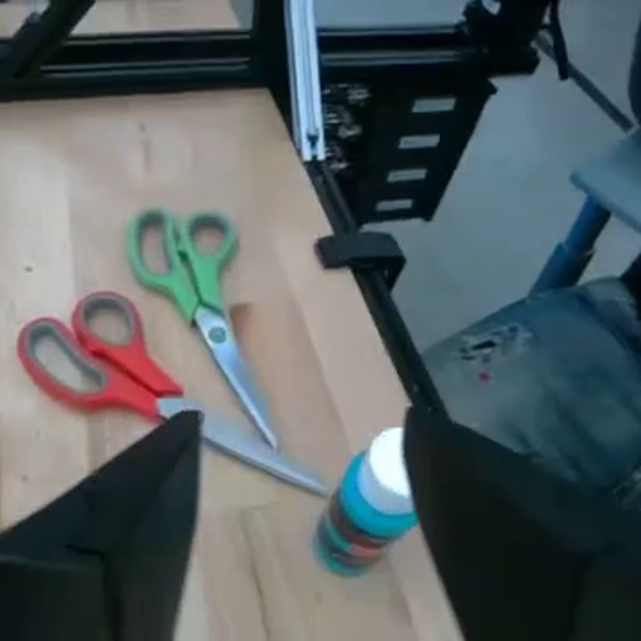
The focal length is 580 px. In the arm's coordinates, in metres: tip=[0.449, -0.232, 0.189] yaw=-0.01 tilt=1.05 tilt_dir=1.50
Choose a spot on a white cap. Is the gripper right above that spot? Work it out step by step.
White cap: at (385, 483)
Going straight down, the gripper lands: below the image
Error right in the image ≈ 0.050 m
Error up in the image ≈ 0.034 m
Image right, in the arm's axes = (cos(yaw), sin(yaw)) = (cos(-0.01), sin(-0.01)) = (1.000, -0.010)
Image up, in the arm's axes = (-sin(yaw), cos(yaw)) = (0.010, 1.000)
Move = error right × image right + error up × image up = 0.050 × (1.000, -0.010) + 0.034 × (0.010, 1.000) = (0.050, 0.034) m
New position = tip + move = (0.449, -0.232) + (0.050, 0.034) = (0.499, -0.198) m
Length of the move = √(0.050² + 0.034²) = 0.060 m
Lined up (within 0.02 m)? 0.060 ≥ 0.02, so no
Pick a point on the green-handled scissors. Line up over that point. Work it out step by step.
Green-handled scissors: at (187, 282)
Going straight down, the gripper lands: below the image
Error right in the image ≈ -0.031 m
Error up in the image ≈ 0.206 m
Image right, in the arm's axes = (cos(yaw), sin(yaw)) = (cos(-0.01), sin(-0.01)) = (1.000, -0.010)
Image up, in the arm's axes = (-sin(yaw), cos(yaw)) = (0.010, 1.000)
Move = error right × image right + error up × image up = -0.031 × (1.000, -0.010) + 0.206 × (0.010, 1.000) = (-0.029, 0.206) m
New position = tip + move = (0.449, -0.232) + (-0.029, 0.206) = (0.420, -0.026) m
Length of the move = √((-0.029)² + 0.206²) = 0.208 m
Lined up to begin with (within 0.02 m)? 0.208 ≥ 0.02, so no
